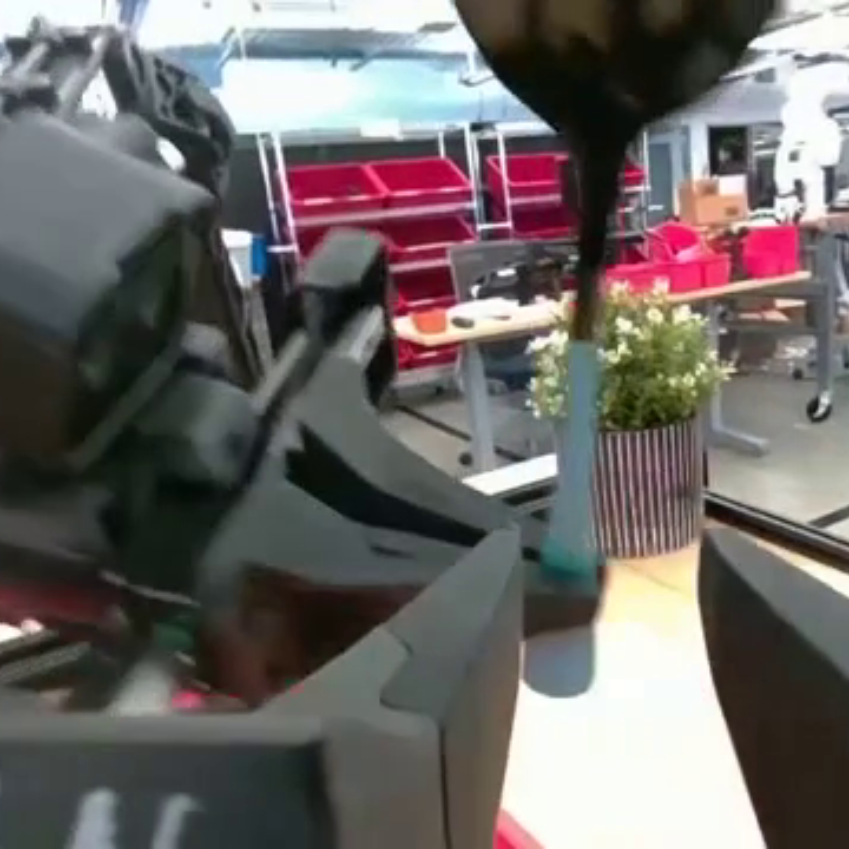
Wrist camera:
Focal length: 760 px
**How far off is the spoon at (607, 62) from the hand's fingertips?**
7.5 cm.

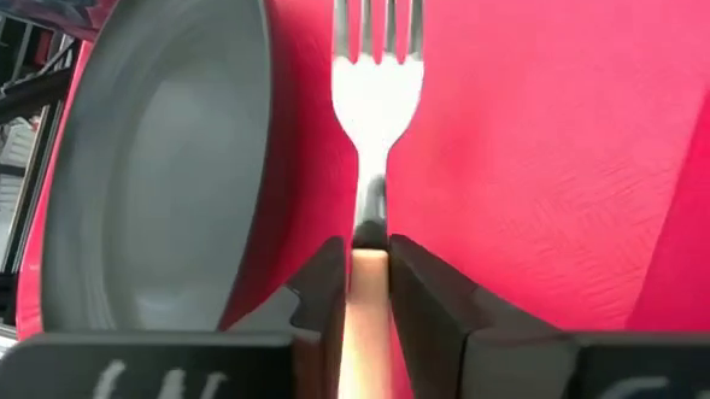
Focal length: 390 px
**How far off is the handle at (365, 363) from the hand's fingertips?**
3.0 cm.

